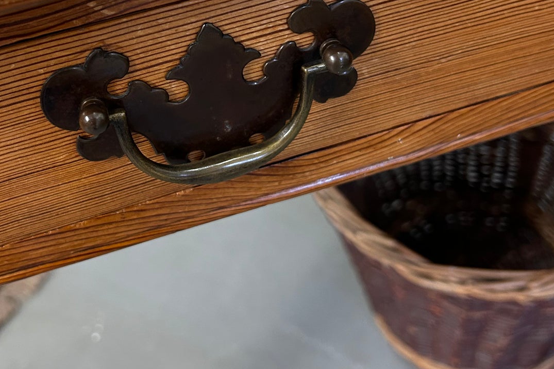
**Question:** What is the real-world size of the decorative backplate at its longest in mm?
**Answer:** 100 millimetres.

